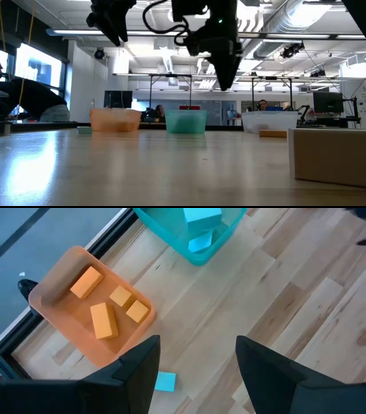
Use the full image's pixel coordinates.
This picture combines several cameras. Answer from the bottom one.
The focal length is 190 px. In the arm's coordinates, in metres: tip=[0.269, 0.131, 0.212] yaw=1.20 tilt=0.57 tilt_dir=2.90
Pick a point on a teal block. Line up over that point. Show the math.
Teal block: at (166, 381)
Where the gripper would land: (201, 350)
Offset right in the image ≈ -0.061 m
Offset up in the image ≈ -0.050 m
Image right, in the arm's axes = (cos(yaw), sin(yaw)) = (cos(1.20), sin(1.20)) = (0.362, 0.932)
Image up, in the arm's axes = (-sin(yaw), cos(yaw)) = (-0.932, 0.362)
Move = offset right × image right + offset up × image up = -0.061 × (0.362, 0.932) + (-0.050) × (-0.932, 0.362) = (0.025, -0.075) m
New position = tip + move = (0.269, 0.131) + (0.025, -0.075) = (0.294, 0.056) m
Length of the move = √(0.025² + (-0.075)²) = 0.079 m
Lined up already (within 0.02 m)? 0.079 ≥ 0.02, so no
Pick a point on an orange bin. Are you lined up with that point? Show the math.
Orange bin: at (68, 282)
Where the gripper would land: (201, 350)
Offset right in the image ≈ -0.248 m
Offset up in the image ≈ 0.128 m
Image right, in the arm's axes = (cos(yaw), sin(yaw)) = (cos(1.20), sin(1.20)) = (0.362, 0.932)
Image up, in the arm's axes = (-sin(yaw), cos(yaw)) = (-0.932, 0.362)
Move = offset right × image right + offset up × image up = -0.248 × (0.362, 0.932) + 0.128 × (-0.932, 0.362) = (-0.209, -0.185) m
New position = tip + move = (0.269, 0.131) + (-0.209, -0.185) = (0.060, -0.054) m
Length of the move = √((-0.209)² + (-0.185)²) = 0.279 m
Lined up (within 0.02 m)? 0.279 ≥ 0.02, so no
